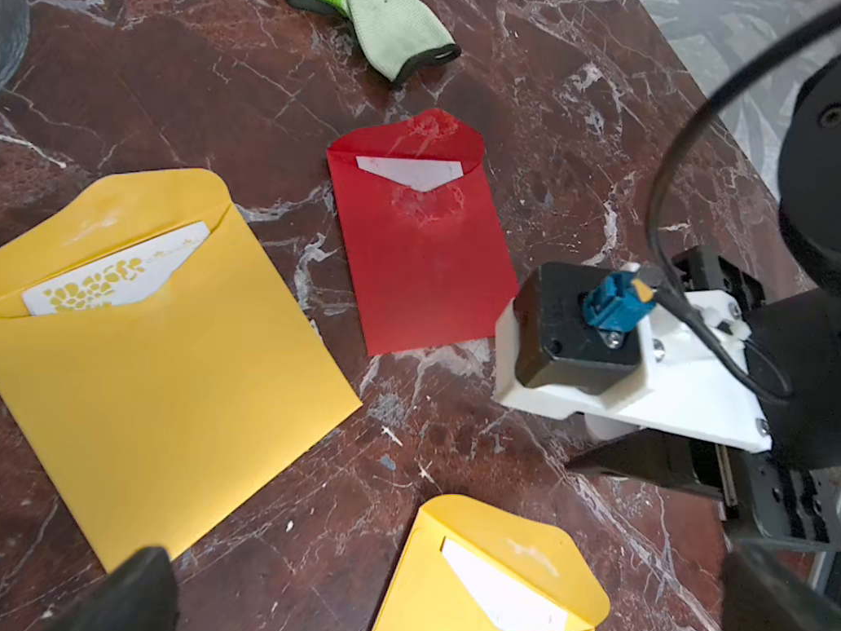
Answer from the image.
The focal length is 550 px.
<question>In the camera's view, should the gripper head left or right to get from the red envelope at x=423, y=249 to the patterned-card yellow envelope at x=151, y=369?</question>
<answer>left</answer>
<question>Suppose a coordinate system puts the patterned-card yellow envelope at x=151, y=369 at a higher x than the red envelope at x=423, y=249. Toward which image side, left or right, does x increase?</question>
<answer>left</answer>
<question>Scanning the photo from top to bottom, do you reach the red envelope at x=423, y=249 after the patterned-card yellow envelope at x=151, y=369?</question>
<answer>no</answer>
